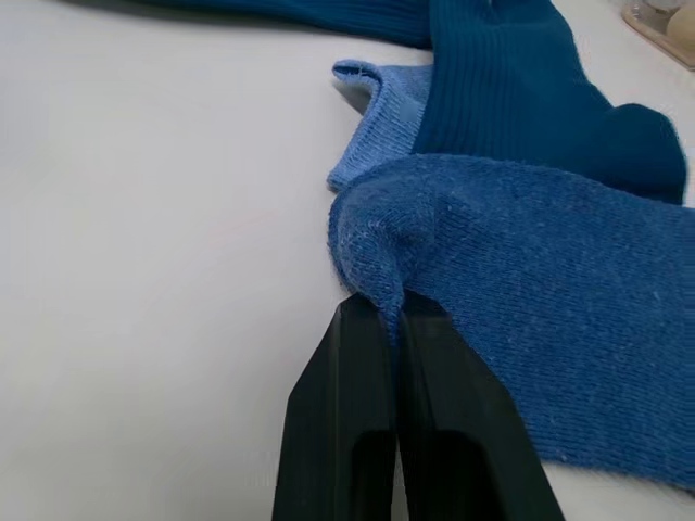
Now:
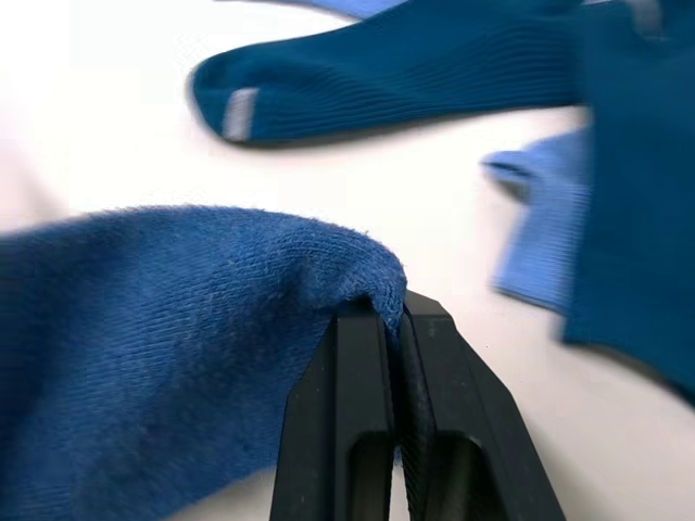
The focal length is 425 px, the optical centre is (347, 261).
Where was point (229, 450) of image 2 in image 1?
out of view
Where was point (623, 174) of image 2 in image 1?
[465, 99]
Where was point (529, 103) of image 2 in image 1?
[387, 35]
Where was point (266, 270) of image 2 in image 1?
moved
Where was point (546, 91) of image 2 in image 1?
[404, 28]
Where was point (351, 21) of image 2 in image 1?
out of view
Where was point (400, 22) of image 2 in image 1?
out of view
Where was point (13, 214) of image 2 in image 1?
out of view
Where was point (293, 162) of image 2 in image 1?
[111, 21]
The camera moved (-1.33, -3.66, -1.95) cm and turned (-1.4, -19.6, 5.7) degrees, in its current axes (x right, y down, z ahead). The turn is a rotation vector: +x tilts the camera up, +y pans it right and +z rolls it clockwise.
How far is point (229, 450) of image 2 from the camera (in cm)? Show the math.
In image 1: out of view, so can't triangulate
Estimated depth ≈ 9.5 cm
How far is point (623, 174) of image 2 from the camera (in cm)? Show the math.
In image 1: (465, 99)
Lens distortion: small
Corrected for the turn = (465, 99) rotated by (1.4, 19.6, -5.7) degrees = (626, 37)
Shift in y = 37 - 174 = -137 px
Pixels from centre = 37 - 261 = -224 px
Depth = (focal length · move down - pixels from centre · move ahead) / shift = (425 · (-3.66) - (-224) · (-1.95)) / (-137) = (-1555.5 - 436.8) / (-137) = -1992.3 / (-137) = 14.5 cm
